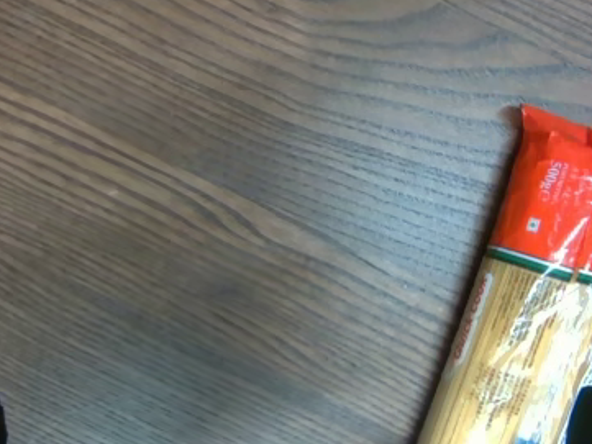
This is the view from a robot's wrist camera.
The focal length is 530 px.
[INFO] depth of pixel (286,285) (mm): 255
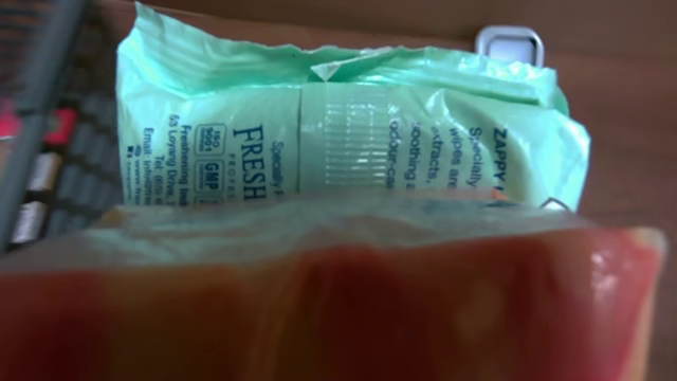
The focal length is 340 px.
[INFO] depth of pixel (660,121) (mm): 534
